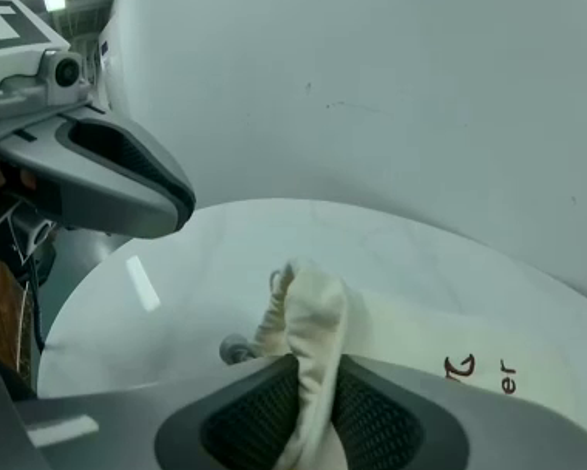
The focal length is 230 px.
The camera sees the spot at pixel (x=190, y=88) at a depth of 33.4 in.
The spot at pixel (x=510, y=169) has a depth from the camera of 9.5 in.
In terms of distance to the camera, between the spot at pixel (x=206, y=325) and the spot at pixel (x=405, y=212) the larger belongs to the spot at pixel (x=405, y=212).
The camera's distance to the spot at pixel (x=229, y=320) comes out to 9.7 in.
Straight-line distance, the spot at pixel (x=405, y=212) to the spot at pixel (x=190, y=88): 37.6 in.
